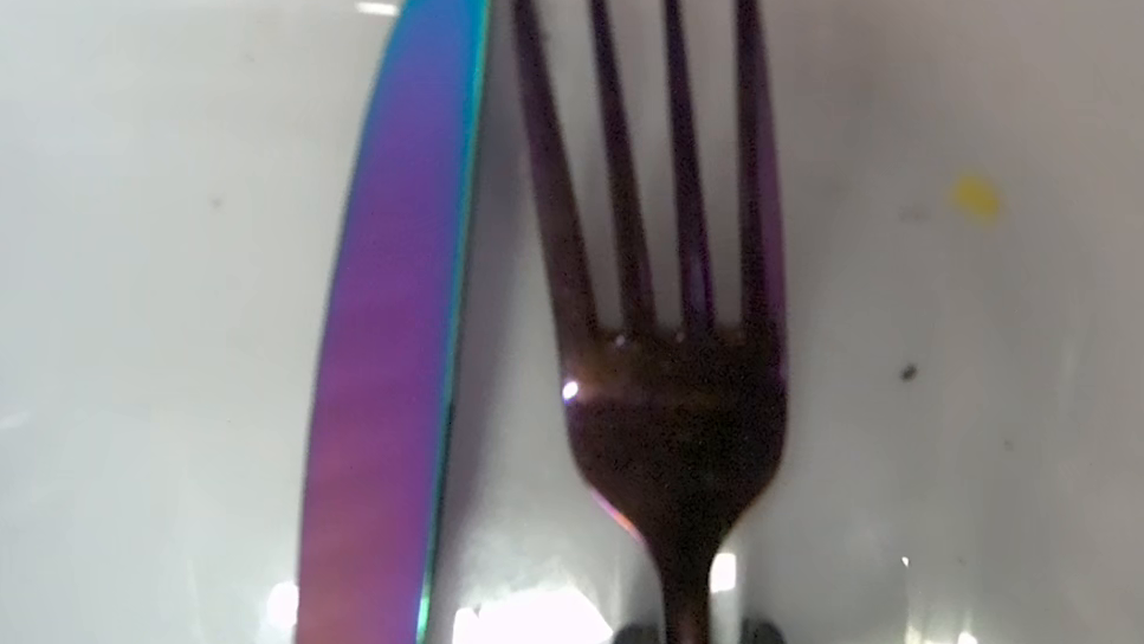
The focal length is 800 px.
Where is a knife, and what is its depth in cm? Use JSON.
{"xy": [400, 264], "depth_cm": 7.8}
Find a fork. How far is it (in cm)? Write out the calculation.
Pixel: (676, 398)
Endpoints: (573, 456), (783, 433)
Size in pixels = √((783 - 573)² + (456 - 433)²) = 211 px
Actual size ≈ 2.2 cm
Depth = focal length · actual size / size in pixels = 800 · 2.2 / 211 = 8.3 cm
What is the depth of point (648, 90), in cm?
7.4
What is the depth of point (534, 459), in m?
0.088
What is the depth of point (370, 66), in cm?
7.5
